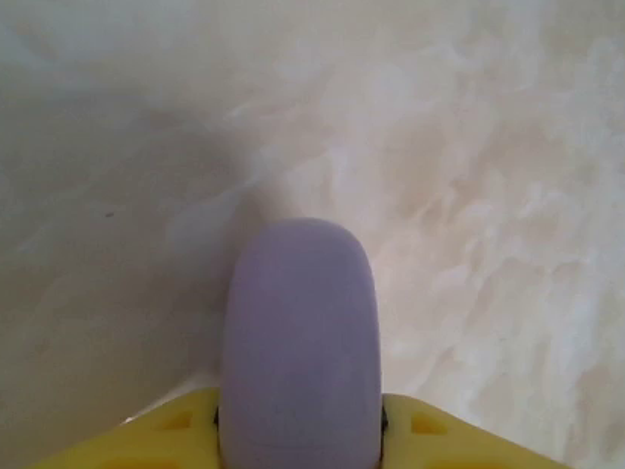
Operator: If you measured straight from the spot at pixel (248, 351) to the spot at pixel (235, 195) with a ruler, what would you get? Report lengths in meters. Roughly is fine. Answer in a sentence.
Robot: Taking depth into account, the spot at pixel (248, 351) and the spot at pixel (235, 195) are 0.04 meters apart.
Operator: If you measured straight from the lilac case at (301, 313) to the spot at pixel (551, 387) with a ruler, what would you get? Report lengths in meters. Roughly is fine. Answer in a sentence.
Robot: Taking depth into account, the lilac case at (301, 313) and the spot at pixel (551, 387) are 0.16 meters apart.
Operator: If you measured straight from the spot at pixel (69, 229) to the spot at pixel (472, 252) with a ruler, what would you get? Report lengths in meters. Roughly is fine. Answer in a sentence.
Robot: Taking depth into account, the spot at pixel (69, 229) and the spot at pixel (472, 252) are 0.11 meters apart.
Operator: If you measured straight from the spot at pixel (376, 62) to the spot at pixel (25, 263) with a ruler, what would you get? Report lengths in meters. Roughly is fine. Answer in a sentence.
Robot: Taking depth into account, the spot at pixel (376, 62) and the spot at pixel (25, 263) are 0.08 meters apart.
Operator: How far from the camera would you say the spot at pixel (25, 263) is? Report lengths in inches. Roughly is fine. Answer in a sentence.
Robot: The range from the camera to the spot at pixel (25, 263) is 3 inches.
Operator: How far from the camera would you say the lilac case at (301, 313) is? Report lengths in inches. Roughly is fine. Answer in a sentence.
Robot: The camera sees the lilac case at (301, 313) at a depth of 3 inches.
